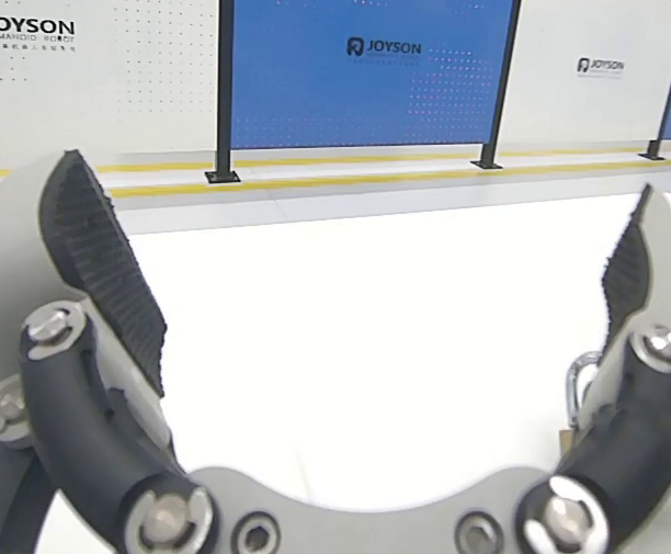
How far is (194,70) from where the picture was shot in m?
2.037

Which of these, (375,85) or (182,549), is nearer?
(182,549)

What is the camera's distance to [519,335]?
17.49 inches

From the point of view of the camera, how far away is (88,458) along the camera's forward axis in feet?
0.290

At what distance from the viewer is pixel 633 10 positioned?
8.499ft

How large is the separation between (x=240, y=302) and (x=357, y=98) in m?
2.019

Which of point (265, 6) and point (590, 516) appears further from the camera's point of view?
point (265, 6)

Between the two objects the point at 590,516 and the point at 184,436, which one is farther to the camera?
the point at 184,436

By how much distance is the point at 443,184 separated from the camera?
248.2 centimetres

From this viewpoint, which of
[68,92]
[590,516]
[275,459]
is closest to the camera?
[590,516]

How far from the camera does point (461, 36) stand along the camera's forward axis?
2.312m

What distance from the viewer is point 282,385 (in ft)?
1.242

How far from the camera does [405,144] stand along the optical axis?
2.528m

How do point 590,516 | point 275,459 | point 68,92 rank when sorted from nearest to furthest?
point 590,516 → point 275,459 → point 68,92

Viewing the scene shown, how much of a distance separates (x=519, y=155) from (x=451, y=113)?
2.058 feet

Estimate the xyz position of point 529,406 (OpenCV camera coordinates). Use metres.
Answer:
(0.133, 0.089, 0.372)

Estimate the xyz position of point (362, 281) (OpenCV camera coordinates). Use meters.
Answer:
(0.025, 0.004, 0.503)

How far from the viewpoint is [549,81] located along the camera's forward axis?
8.688 ft

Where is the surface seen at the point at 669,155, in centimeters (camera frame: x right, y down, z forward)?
(231.8, -80.7, 333.4)

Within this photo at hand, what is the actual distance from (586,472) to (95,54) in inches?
87.19

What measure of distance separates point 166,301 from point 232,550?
0.396m
